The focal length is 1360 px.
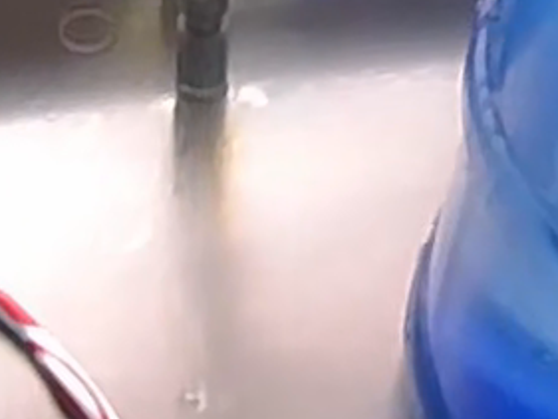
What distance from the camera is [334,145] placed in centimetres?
73.7

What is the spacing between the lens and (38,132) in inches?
28.64

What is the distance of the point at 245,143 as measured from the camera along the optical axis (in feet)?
2.43

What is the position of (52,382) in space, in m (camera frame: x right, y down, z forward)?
(-0.107, 0.082, 0.640)

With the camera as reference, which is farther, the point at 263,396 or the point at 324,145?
the point at 324,145

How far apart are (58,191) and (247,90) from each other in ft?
0.40

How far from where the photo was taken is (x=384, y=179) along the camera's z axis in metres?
0.72

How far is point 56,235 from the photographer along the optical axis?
69.1 centimetres

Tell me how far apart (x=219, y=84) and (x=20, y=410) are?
0.21 meters

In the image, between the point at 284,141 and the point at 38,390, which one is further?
the point at 284,141

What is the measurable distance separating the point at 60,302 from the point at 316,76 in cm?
20.4

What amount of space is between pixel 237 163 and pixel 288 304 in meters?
0.09

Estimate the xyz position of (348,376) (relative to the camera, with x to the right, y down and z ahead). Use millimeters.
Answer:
(33, 81, 668)

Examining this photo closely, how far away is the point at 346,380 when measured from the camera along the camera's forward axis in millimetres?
667

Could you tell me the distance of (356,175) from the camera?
0.73 meters

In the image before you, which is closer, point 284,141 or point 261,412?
point 261,412

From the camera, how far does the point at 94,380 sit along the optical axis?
0.65m

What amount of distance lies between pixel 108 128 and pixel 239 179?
7.7 cm

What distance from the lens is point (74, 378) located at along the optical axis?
63.6cm

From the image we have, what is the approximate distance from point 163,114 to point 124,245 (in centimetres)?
9.0

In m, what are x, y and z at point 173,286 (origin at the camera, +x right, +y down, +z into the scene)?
(-0.053, 0.039, 0.689)
